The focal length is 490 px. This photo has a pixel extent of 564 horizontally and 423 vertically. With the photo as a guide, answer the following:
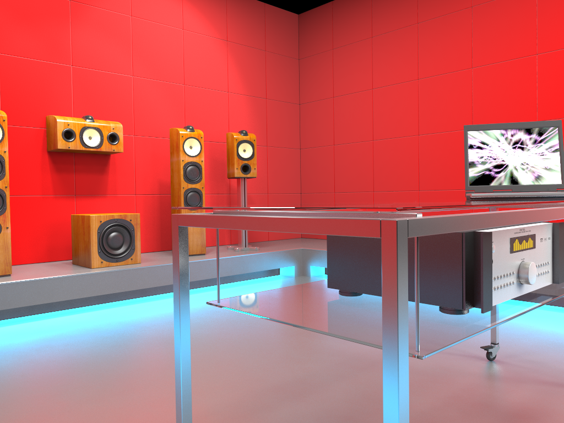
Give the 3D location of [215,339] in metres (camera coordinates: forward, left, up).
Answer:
(2.45, 0.34, -0.64)

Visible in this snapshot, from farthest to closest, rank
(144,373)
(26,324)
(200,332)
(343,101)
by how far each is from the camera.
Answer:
(343,101) → (26,324) → (200,332) → (144,373)

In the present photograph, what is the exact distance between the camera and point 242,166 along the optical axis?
13.9 ft

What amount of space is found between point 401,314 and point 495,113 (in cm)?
373

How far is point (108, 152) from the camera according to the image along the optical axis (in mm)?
3797

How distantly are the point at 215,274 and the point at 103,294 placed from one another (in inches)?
32.2

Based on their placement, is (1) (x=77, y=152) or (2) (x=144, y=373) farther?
(1) (x=77, y=152)

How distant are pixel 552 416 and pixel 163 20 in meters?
4.08

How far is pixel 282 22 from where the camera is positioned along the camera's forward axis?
5.29 meters

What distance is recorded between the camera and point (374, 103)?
474 cm

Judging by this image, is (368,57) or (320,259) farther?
(368,57)

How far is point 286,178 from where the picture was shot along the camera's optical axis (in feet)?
17.6

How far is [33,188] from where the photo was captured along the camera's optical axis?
11.8 feet

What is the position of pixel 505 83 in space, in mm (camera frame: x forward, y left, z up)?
(3836, -1754, 1006)

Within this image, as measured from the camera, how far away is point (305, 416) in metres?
1.58

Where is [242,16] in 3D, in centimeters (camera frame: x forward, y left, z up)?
(491, 40, 196)

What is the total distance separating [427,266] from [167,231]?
144 inches

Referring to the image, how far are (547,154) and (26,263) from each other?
11.1 feet

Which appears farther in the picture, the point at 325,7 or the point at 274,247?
the point at 325,7

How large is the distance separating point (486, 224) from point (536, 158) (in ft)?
3.87

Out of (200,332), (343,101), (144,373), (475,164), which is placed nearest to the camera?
(475,164)

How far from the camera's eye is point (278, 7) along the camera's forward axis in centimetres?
526

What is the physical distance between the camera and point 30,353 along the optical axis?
7.44ft
